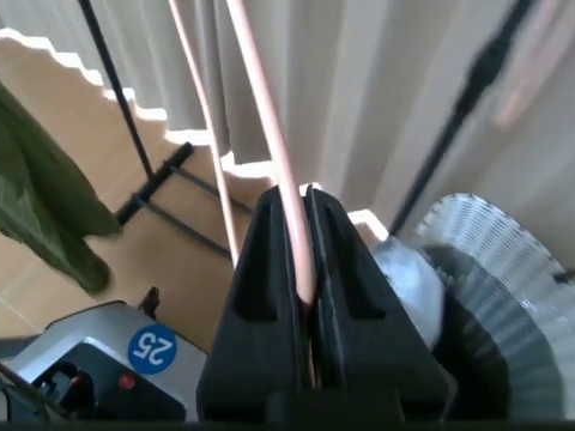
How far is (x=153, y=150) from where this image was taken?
1.344m

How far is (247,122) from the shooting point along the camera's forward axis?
1.124 m

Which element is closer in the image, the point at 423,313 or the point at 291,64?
the point at 423,313

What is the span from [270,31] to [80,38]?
724 mm

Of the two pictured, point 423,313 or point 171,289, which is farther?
point 171,289

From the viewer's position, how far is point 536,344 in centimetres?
77.4

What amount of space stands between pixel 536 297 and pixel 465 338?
9.64 inches

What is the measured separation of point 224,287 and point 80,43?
894mm

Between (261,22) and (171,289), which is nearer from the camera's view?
(261,22)

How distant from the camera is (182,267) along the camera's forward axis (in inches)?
45.32

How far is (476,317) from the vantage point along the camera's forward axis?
0.912 metres

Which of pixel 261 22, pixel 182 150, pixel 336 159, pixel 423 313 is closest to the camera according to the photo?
pixel 423 313

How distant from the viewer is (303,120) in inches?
39.21

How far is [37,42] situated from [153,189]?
2.373 feet

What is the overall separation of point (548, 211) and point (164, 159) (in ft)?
3.581

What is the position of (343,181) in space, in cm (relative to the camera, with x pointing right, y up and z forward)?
(15.1, 9.3, 108.2)

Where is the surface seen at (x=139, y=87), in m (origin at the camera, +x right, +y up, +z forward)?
(-0.483, 0.416, 1.246)

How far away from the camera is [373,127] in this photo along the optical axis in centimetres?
88.4

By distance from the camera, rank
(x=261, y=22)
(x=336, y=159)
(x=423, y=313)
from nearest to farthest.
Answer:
(x=423, y=313) → (x=261, y=22) → (x=336, y=159)

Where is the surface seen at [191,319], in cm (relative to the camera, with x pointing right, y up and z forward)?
(-27.0, -29.0, 107.9)

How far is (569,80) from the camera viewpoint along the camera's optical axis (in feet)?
1.944

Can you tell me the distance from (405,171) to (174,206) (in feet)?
2.335

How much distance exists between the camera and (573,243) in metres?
0.839
